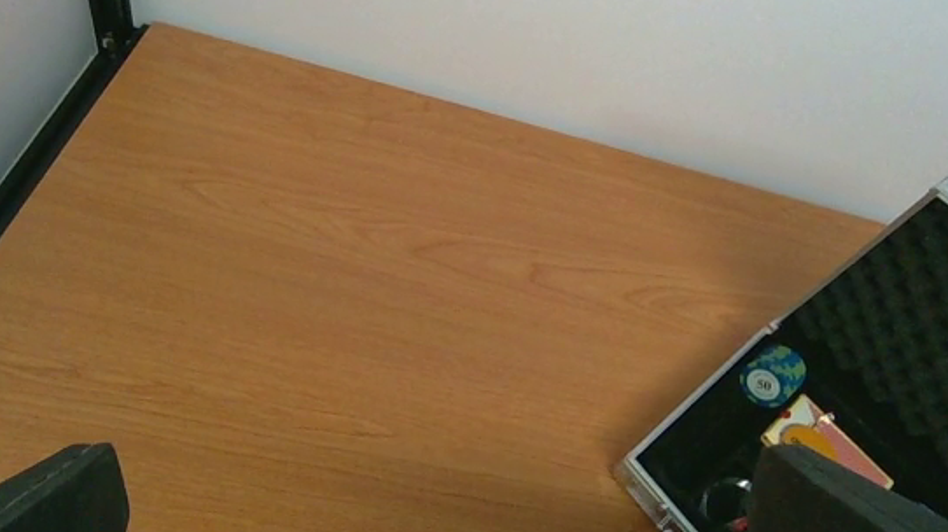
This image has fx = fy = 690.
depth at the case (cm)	51
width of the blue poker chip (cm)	6
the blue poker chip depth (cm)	56
